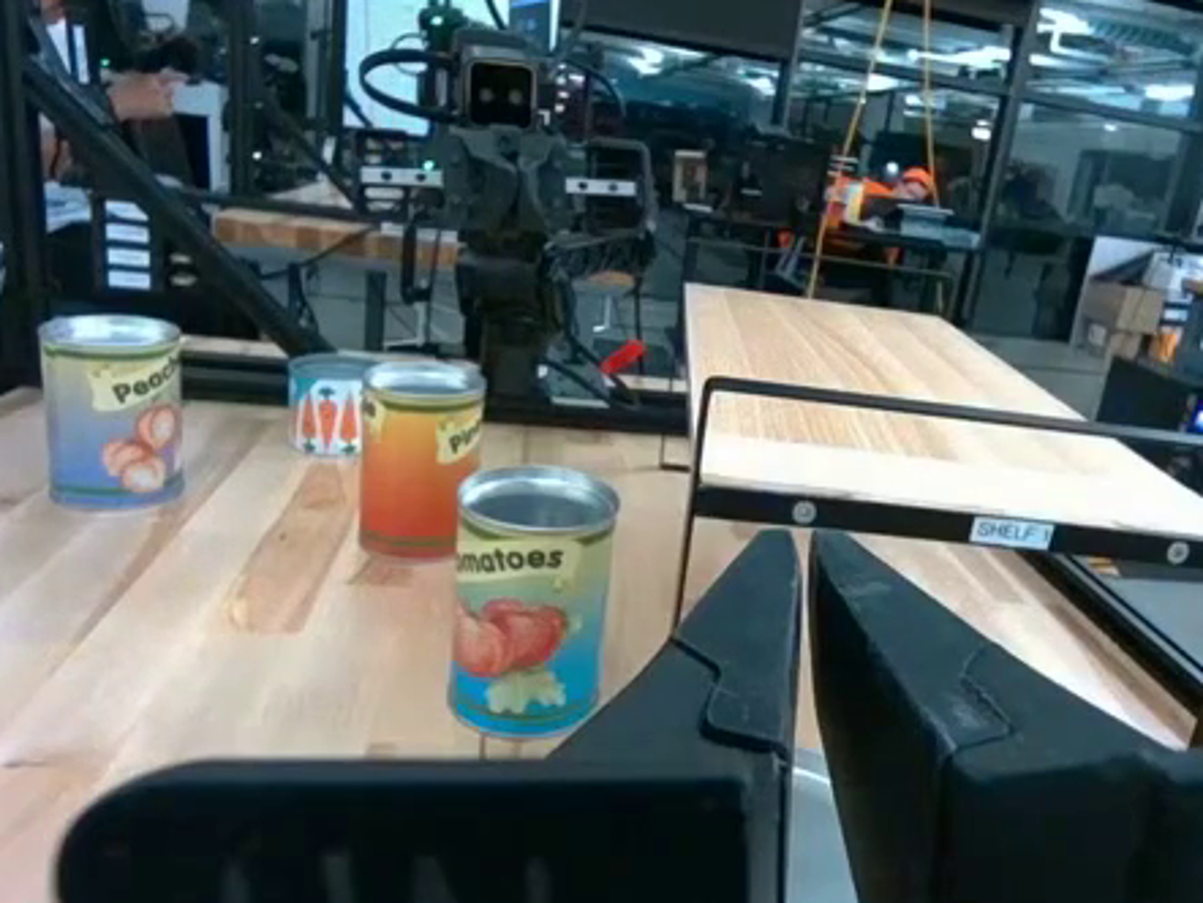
Test: the carrot can at column 423, row 409 width greater than 3 centimeters? (yes/no)
Answer: yes
How long do you think the carrot can at column 423, row 409 is? A rough figure will do.
Answer: 11 centimeters
